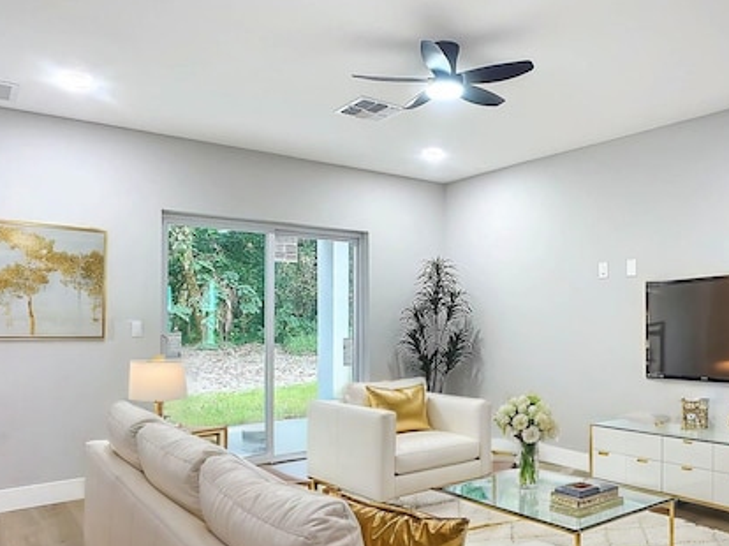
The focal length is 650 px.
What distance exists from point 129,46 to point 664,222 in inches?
145

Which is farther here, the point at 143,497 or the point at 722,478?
the point at 722,478

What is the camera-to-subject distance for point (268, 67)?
12.7 feet

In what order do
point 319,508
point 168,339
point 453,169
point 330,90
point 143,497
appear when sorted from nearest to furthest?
1. point 319,508
2. point 143,497
3. point 330,90
4. point 168,339
5. point 453,169

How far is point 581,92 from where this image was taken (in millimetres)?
4056

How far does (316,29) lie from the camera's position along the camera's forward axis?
11.1ft

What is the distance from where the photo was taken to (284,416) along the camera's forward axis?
5821mm

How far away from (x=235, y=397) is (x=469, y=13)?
3721 mm

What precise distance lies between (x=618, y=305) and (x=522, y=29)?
8.37 ft

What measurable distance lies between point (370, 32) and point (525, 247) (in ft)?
9.81

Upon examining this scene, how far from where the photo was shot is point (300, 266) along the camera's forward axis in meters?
6.04

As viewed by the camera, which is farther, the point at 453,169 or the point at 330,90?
the point at 453,169

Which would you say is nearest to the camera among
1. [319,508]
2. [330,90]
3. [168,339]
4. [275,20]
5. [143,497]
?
[319,508]

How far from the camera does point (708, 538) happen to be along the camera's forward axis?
3.39m

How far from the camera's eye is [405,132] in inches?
199

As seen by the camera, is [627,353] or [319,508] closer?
[319,508]

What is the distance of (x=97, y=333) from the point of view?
492cm

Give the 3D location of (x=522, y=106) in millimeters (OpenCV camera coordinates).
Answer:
(1072, -1122, 4357)

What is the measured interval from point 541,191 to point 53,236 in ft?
12.6

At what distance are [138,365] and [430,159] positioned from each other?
3.10 metres

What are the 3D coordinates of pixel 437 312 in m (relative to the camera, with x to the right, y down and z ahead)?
(0.74, 0.40, 6.43)

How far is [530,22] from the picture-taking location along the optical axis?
3154 mm

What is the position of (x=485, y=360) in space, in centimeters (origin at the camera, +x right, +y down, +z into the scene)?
(118, 85, 616)
